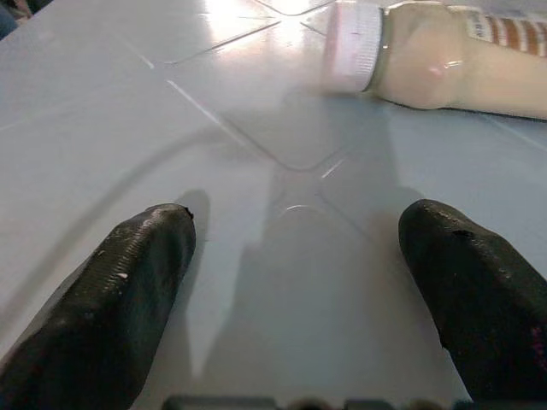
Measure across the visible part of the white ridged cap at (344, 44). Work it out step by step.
Physical size ≈ 2.3 cm
Opposite edges: (325, 42), (378, 50)
Size in the image = √((378 - 325)² + (50 - 42)²) = 54 px
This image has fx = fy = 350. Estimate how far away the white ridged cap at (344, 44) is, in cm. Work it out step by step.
Distance = focal length · physical size / size in the image = 350 · 2.3 / 54 = 14.9 cm
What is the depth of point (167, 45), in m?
0.206
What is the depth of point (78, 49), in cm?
19.7
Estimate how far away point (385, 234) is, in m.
0.121
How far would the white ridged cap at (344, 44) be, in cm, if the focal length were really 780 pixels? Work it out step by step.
Distance = focal length · physical size / size in the image = 780 · 2.3 / 54 = 33.2 cm
